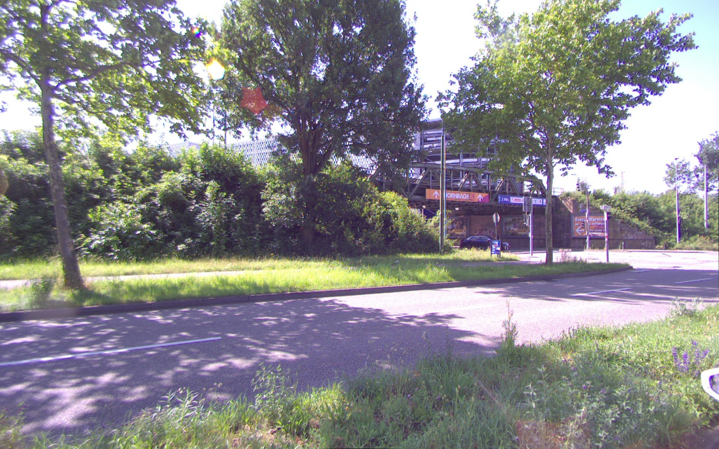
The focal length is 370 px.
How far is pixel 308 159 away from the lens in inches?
892

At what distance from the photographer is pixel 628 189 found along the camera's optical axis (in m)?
49.2

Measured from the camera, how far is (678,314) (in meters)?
5.88

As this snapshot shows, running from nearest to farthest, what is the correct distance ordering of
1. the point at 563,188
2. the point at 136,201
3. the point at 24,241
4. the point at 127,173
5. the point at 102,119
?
the point at 102,119, the point at 24,241, the point at 136,201, the point at 127,173, the point at 563,188

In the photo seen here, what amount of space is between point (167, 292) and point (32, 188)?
52.5 ft

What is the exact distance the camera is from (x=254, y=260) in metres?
17.5

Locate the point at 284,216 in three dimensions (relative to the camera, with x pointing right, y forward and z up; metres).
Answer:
(-4.45, 20.95, 0.57)

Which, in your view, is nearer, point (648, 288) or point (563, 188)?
point (648, 288)

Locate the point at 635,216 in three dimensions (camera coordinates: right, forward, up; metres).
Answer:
(34.07, 46.02, 1.29)

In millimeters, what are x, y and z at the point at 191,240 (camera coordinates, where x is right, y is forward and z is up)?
(-9231, 19955, -691)

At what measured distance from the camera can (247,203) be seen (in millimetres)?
24024

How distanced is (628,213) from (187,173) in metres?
50.2

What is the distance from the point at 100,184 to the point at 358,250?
51.3 ft

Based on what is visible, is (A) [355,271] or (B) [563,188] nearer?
(A) [355,271]

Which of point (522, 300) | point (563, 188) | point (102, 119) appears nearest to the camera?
point (522, 300)

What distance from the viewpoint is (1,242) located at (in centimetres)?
1617

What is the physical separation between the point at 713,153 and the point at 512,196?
42.1 meters

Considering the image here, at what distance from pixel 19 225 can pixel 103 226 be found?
125 inches

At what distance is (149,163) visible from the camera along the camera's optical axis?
24568 mm

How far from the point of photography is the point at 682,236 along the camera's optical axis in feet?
142

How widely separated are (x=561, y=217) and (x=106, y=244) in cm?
4819

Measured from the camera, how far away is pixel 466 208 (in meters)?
53.7

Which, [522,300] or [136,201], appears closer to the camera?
[522,300]
